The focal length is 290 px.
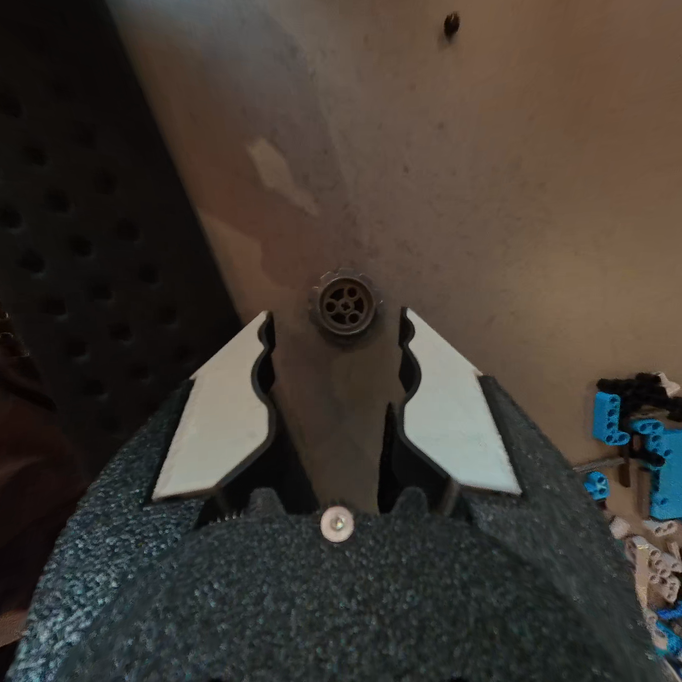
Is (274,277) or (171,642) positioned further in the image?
(274,277)

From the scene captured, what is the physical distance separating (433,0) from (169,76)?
0.460 ft

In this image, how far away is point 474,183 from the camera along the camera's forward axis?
15.8 centimetres

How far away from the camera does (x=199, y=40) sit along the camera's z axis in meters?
0.144

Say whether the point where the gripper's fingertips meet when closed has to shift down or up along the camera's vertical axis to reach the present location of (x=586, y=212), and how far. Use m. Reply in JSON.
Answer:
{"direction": "up", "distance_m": 0.058}

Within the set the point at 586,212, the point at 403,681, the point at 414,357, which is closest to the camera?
the point at 403,681

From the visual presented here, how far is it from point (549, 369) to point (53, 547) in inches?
14.03

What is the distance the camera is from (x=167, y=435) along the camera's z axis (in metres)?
0.072

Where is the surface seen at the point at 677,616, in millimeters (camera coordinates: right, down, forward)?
(225, 184, 191)

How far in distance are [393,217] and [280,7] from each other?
11.7 cm

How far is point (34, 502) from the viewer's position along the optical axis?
186 mm

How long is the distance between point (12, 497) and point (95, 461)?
3.32 inches

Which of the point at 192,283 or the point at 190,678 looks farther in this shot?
the point at 192,283

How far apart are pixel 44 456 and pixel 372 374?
219 mm

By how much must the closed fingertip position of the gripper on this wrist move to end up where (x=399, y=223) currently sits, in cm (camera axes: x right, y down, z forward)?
(3.3, -5.1, 0.7)

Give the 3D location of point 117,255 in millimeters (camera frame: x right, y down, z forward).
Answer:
(-107, -41, 136)

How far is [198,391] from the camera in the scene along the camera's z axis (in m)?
0.085

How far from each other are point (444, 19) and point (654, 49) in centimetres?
11.4

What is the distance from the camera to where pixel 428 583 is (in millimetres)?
44

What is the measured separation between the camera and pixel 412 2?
14.6 centimetres

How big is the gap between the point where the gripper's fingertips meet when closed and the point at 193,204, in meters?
0.098

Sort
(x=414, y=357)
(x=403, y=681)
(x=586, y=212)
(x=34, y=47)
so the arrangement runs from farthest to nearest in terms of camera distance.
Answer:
(x=586, y=212) > (x=34, y=47) > (x=414, y=357) > (x=403, y=681)

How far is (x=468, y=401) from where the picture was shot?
0.082 meters

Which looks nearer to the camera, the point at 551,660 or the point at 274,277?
the point at 551,660

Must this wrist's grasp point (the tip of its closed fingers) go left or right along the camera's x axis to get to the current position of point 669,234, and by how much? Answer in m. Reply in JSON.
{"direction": "right", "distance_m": 0.190}

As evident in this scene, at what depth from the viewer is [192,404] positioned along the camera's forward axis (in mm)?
81

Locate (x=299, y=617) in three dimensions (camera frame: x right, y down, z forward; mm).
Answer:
(-6, 40, 41)
